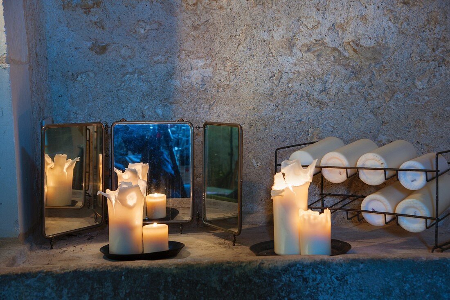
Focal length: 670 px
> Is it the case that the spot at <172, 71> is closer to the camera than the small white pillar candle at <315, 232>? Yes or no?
no
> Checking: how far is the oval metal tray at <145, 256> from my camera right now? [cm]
~173.1 centimetres
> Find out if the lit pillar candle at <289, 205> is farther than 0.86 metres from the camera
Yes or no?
yes
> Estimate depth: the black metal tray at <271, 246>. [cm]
~181.8 centimetres
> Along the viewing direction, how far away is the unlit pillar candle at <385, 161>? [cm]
~175.5 centimetres
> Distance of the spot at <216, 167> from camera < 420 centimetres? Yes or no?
yes
